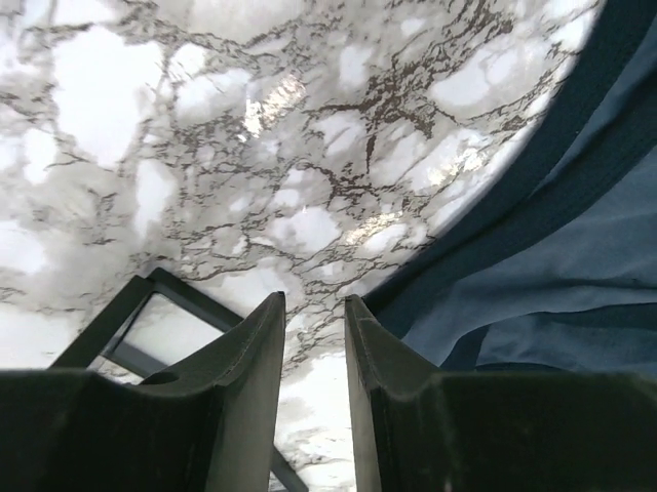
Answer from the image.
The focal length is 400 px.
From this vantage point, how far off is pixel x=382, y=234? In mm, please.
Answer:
Roughly 177 mm
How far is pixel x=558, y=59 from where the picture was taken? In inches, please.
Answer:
Roughly 5.4 in
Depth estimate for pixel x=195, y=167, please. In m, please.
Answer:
Roughly 0.169 m
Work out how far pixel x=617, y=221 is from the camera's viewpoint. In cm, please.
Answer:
Roughly 15.8 cm
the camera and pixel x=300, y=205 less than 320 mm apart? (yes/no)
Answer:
Yes
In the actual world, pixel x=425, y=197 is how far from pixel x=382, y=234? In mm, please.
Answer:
Roughly 25 mm
